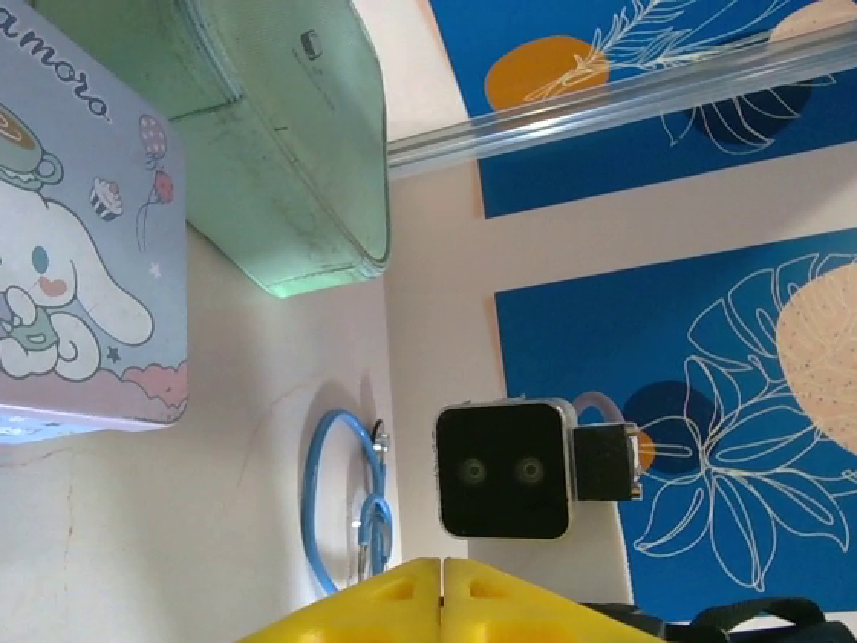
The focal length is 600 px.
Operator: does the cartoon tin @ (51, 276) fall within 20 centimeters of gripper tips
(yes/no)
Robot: Yes.
